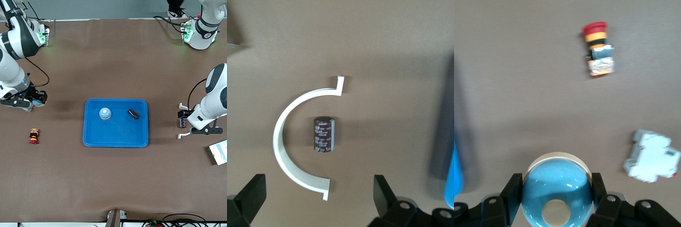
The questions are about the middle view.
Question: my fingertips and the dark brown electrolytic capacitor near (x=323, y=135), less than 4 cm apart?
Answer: no

